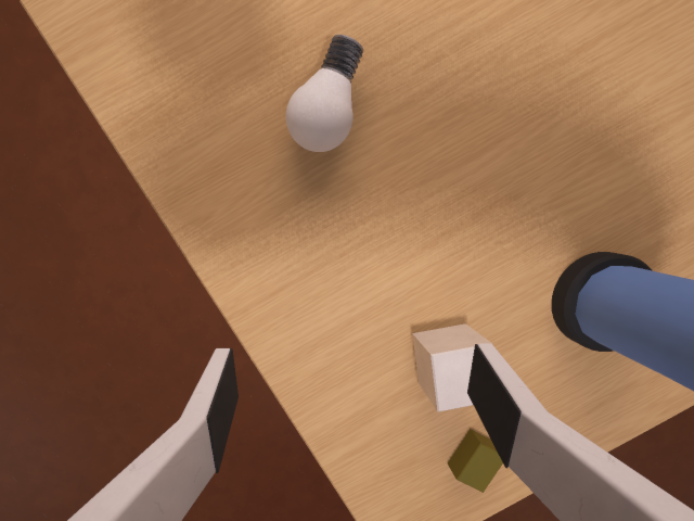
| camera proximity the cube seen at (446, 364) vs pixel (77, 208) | the cube seen at (446, 364) |
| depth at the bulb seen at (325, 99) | 0.27m |
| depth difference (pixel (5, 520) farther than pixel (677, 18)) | 0.85m |
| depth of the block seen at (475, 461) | 0.36m |
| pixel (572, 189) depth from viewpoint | 0.36m |
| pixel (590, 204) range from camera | 0.36m |
